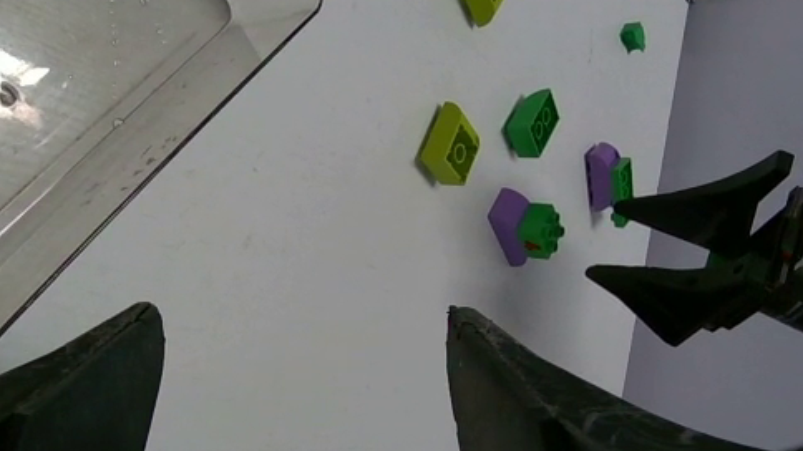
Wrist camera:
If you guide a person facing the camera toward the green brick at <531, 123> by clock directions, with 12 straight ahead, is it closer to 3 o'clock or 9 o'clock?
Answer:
9 o'clock.
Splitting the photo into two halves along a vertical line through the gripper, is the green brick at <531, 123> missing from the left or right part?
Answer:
Left.
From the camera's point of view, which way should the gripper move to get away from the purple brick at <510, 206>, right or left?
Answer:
Left.
